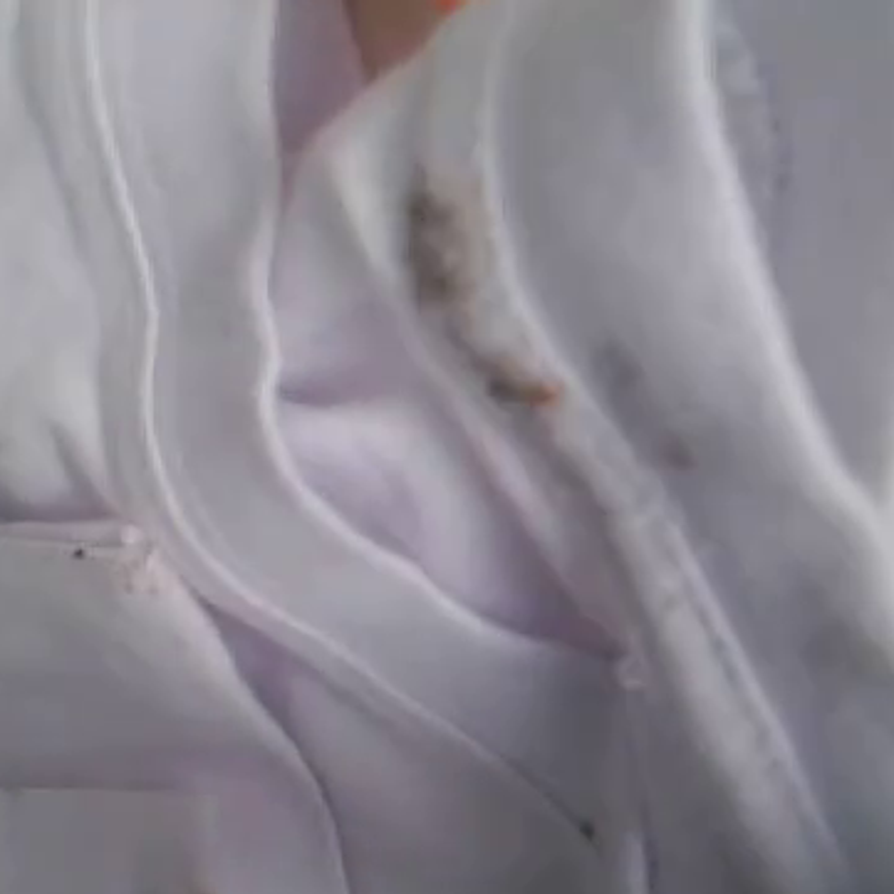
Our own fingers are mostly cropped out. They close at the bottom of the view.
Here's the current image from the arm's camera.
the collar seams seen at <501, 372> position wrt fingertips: 2 cm to the right, 5 cm up and 1 cm forward
